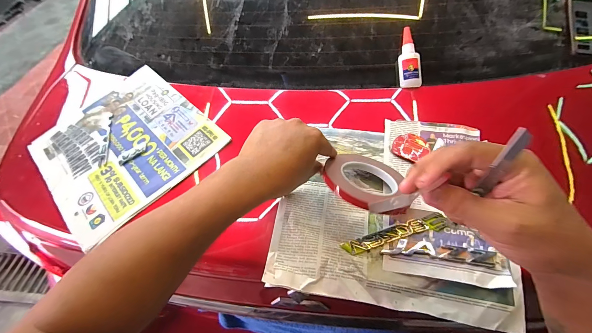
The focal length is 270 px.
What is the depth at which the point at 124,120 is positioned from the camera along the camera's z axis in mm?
542

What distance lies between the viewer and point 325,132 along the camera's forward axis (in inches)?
18.82

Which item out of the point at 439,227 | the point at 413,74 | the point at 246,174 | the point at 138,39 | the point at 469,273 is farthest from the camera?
the point at 138,39

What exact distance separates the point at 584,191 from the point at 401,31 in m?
0.973

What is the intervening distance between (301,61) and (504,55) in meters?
0.404

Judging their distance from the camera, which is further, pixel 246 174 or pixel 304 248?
pixel 304 248

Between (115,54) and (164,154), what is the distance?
0.351 m

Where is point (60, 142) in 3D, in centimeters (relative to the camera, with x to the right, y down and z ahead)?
(-46.5, -4.8, 53.6)

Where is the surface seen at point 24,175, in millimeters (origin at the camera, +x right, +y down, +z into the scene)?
(-503, 16, 504)

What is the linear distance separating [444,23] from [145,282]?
2.168 feet

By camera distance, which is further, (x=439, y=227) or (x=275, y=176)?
(x=439, y=227)

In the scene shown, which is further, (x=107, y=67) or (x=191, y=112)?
(x=107, y=67)

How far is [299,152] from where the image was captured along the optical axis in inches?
12.09

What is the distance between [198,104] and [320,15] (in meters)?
0.309

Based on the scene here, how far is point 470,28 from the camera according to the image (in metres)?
0.545

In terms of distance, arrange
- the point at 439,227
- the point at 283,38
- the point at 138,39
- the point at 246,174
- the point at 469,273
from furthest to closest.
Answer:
the point at 138,39 > the point at 283,38 > the point at 439,227 > the point at 469,273 > the point at 246,174

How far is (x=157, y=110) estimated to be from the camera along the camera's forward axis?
1.797 feet

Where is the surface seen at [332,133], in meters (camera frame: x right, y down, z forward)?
(0.064, -0.057, 0.475)

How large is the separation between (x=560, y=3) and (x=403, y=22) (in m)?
0.327

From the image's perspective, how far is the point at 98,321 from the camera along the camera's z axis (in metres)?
0.237

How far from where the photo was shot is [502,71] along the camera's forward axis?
21.29 inches

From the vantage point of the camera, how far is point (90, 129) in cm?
54.4

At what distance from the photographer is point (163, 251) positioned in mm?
259
